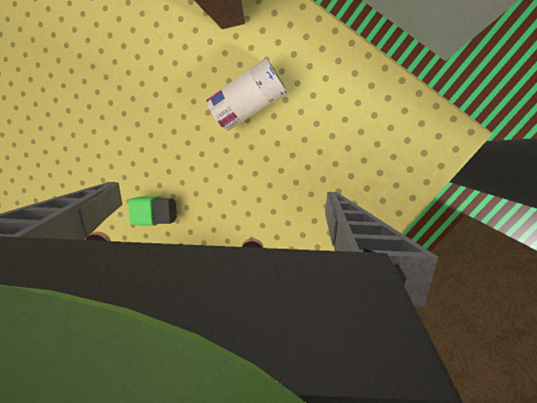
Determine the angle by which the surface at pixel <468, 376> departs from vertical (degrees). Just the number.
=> 0
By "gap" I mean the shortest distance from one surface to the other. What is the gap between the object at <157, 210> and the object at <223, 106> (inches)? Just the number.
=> 2.8
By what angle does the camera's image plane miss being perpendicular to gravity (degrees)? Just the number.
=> 17
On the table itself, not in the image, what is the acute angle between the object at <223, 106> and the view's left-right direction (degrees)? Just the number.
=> 32
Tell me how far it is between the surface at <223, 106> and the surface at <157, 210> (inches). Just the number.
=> 3.8
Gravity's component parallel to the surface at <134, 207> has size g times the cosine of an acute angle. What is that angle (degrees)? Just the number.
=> 87
